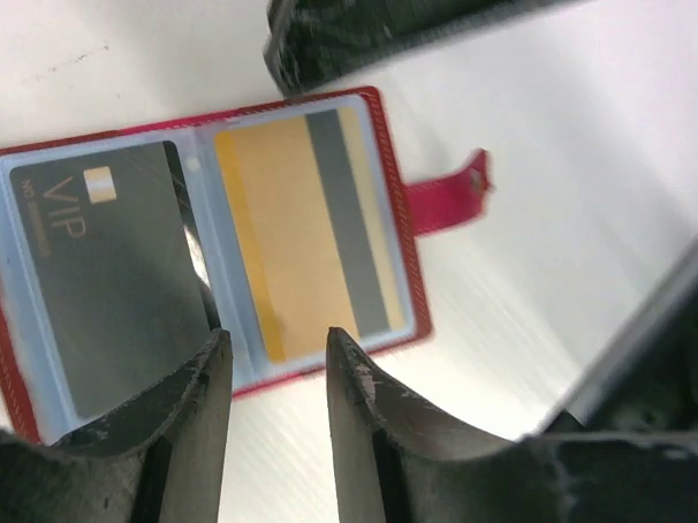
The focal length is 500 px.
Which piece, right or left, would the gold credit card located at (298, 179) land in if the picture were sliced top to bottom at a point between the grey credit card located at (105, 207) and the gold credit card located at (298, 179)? Right
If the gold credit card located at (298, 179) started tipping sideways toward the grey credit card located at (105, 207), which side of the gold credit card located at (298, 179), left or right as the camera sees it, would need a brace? Left
